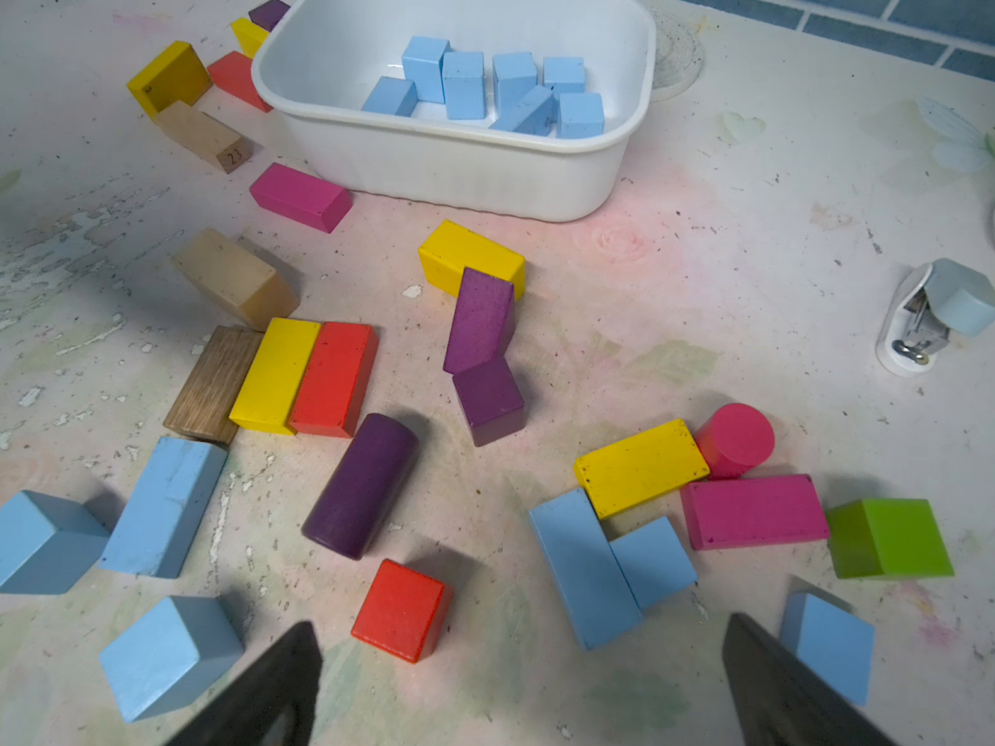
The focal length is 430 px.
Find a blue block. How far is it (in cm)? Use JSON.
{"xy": [167, 505], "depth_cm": 20.3}
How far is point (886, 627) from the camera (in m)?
0.194
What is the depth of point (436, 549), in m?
0.208
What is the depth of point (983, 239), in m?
0.291
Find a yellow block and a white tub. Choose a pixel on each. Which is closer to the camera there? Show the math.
Yellow block: at (646, 465), depth ≈ 20.9 cm
White tub: at (427, 159), depth ≈ 26.2 cm
Depths: 20.9 < 26.2
Closer: yellow block
